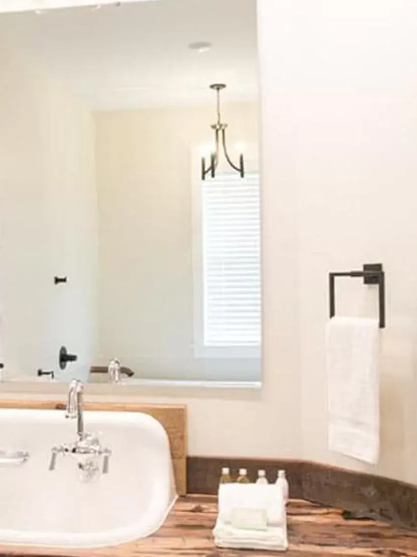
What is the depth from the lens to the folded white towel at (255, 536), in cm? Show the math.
Edges: (213, 537), (287, 539)
True span across the view ~ 15.8 cm
Apparent span = sqrt((287 - 213)**2 + (539 - 537)**2) = 74 px
Focal length ~ 760 px
Depth = focal length * true span / apparent span = 760 * 15.8 / 74 = 162.3 cm
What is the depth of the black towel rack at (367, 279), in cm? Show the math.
Edges: (380, 262), (380, 329)
True span across the view ~ 15.5 cm
Apparent span = 329 - 262 = 67 px
Depth = focal length * true span / apparent span = 760 * 15.5 / 67 = 175.8 cm
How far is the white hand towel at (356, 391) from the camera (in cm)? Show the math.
Edges: (352, 317), (352, 460)
True span across the view ~ 32.4 cm
Apparent span = 460 - 317 = 143 px
Depth = focal length * true span / apparent span = 760 * 32.4 / 143 = 172.2 cm
